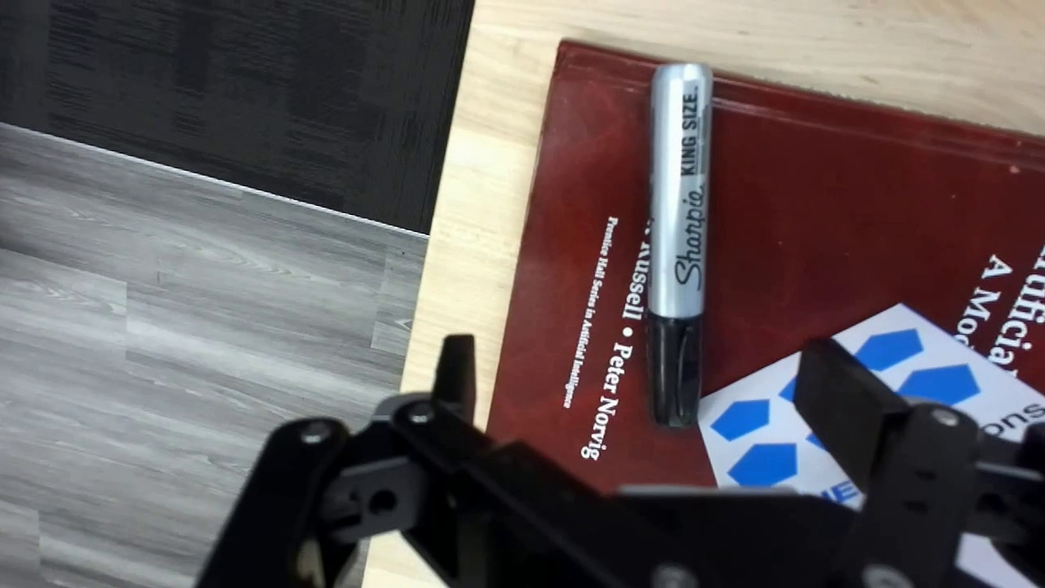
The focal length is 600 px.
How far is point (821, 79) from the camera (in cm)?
25.0
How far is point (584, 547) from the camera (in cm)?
7.4
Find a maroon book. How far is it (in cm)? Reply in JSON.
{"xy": [876, 213], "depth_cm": 22.6}
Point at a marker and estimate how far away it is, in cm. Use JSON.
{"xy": [680, 100], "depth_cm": 20.2}
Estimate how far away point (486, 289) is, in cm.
29.2
